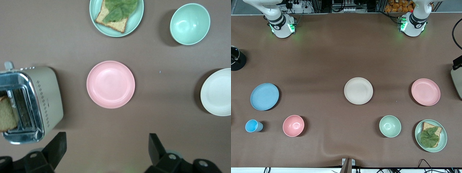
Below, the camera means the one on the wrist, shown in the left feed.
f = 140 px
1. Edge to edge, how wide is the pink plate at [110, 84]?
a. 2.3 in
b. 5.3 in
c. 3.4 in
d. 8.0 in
d
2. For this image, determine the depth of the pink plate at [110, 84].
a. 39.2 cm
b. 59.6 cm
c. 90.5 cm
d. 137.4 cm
b
